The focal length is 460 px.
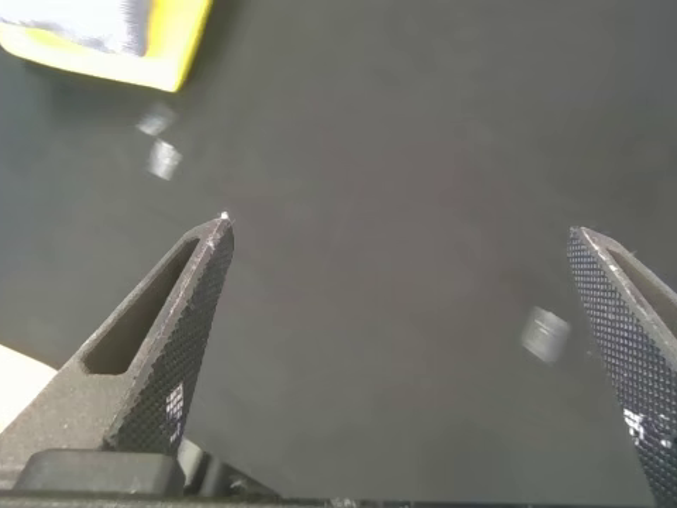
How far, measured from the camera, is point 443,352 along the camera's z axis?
31.5cm

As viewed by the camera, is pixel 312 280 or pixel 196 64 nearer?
pixel 312 280

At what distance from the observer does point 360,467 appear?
31.3 cm

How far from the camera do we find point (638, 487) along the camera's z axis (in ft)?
0.919

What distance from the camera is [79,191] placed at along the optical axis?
388 mm

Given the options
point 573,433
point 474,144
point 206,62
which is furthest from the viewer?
point 206,62

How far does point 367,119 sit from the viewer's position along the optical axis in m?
0.349

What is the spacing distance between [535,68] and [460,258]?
5.96 inches

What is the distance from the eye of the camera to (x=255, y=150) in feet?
1.195

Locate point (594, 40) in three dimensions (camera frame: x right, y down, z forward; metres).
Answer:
(0.187, -0.156, 0.325)

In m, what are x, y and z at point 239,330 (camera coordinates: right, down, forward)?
(-0.074, 0.057, 0.344)

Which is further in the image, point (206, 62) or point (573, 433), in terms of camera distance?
point (206, 62)

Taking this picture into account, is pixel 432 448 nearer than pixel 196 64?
Yes

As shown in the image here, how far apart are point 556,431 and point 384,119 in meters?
0.250

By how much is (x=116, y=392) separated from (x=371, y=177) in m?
0.283

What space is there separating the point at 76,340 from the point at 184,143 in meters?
0.177

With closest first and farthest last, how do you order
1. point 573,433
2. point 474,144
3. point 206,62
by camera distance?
point 573,433
point 474,144
point 206,62

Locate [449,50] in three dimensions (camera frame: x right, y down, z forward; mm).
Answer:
(84, -154, 342)

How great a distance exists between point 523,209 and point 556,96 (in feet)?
0.285

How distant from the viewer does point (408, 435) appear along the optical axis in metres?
0.311

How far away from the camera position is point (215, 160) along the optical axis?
1.213ft

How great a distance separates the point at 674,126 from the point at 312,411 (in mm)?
325

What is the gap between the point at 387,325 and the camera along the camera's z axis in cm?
32.4
